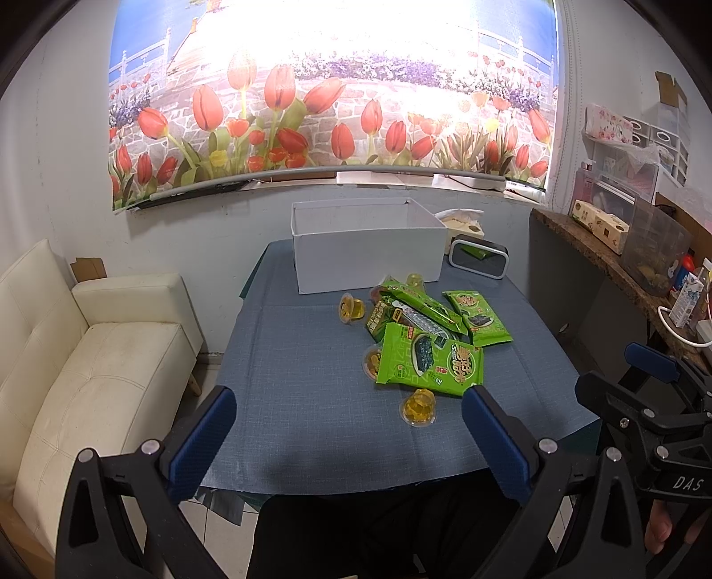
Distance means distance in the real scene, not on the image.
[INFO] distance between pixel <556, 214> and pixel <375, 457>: 38 inches.
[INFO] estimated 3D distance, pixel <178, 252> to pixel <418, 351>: 33 inches.
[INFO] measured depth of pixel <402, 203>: 25 inches.
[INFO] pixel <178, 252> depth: 31 inches.
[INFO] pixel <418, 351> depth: 13 inches.
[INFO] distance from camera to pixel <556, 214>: 28 inches.
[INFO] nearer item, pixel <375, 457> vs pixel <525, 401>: Pixel <375, 457>.
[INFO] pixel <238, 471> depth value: 10 inches.
